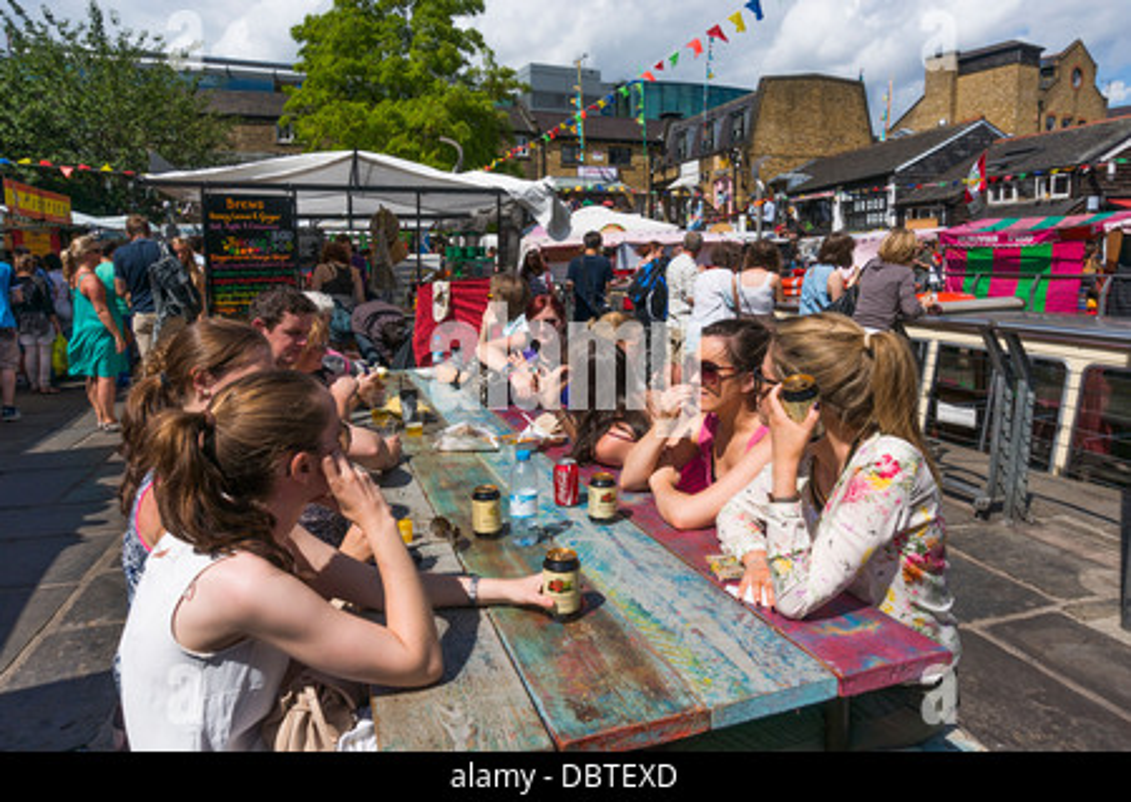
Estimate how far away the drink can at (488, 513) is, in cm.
238.9
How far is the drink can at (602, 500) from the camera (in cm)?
249.6
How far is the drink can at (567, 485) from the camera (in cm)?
266.6
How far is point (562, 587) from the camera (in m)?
1.80
